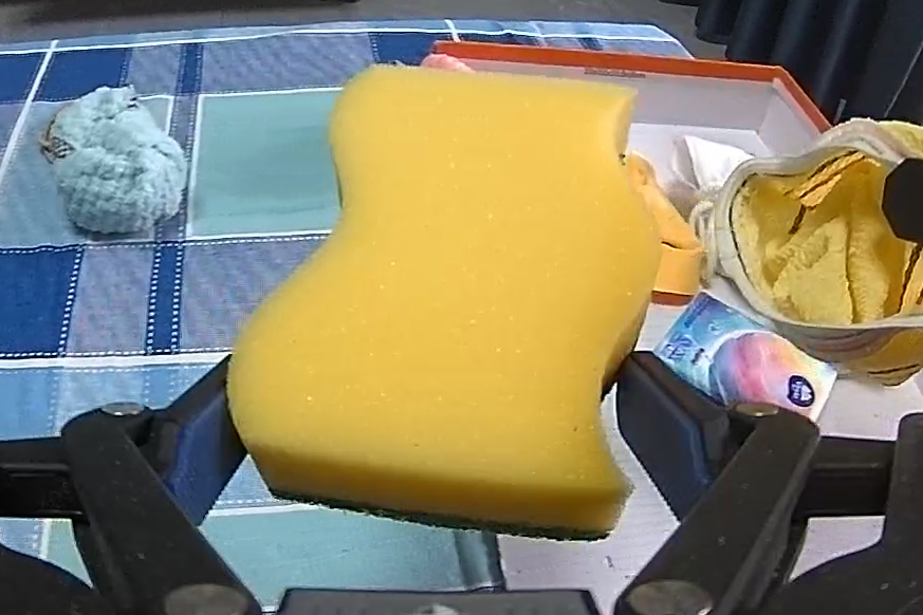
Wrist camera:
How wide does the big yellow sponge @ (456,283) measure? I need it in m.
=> 0.058 m or so.
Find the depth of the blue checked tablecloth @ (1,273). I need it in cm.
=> Looks like 31.4 cm.
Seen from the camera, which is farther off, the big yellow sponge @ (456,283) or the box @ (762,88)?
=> The box is deeper.
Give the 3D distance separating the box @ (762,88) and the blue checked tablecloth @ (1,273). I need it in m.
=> Best guess: 0.429 m.
